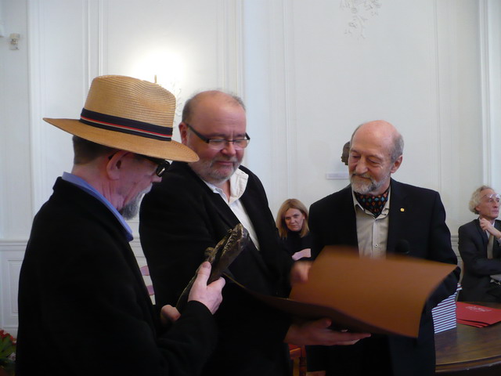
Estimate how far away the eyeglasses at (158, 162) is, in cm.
126.5
